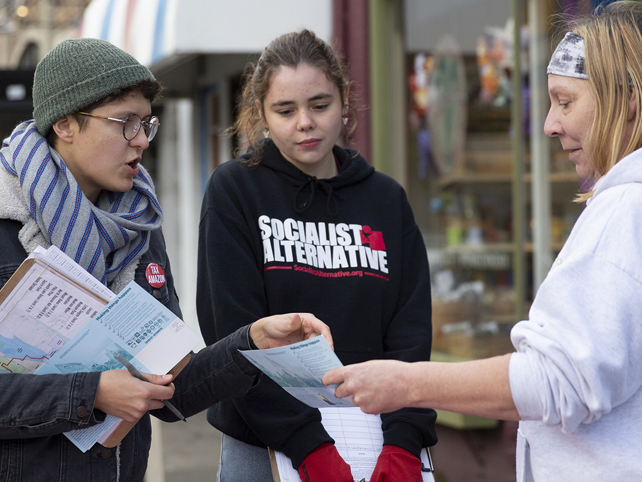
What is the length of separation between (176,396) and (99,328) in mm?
404

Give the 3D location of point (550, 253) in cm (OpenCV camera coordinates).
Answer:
(144, 8, 639)

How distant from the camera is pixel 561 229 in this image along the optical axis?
21.1 feet

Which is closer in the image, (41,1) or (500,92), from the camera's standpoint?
(500,92)

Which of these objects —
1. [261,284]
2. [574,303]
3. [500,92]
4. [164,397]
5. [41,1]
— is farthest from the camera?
[41,1]

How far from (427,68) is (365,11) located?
723 millimetres

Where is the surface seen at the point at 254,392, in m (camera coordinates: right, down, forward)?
(-0.17, 0.39, 2.58)

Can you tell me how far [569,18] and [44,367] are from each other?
1.37 m

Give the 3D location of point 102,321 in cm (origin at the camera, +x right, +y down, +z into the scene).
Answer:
(-45, 17, 207)

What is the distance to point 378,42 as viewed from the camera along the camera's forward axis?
7.43m

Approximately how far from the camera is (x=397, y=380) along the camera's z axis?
6.22 feet

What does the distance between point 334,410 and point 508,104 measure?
450cm

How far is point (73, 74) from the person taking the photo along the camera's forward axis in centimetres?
224

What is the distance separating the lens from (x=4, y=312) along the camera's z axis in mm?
2000

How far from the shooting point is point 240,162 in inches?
111

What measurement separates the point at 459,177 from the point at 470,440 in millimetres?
1825

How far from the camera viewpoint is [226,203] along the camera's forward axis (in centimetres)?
270

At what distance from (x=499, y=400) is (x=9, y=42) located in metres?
18.0

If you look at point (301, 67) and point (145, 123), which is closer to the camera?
point (145, 123)

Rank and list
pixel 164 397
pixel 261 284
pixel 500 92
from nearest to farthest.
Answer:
pixel 164 397
pixel 261 284
pixel 500 92

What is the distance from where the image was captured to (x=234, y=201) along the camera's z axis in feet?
8.92

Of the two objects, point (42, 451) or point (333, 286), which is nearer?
point (42, 451)

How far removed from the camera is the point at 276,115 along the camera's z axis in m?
2.82
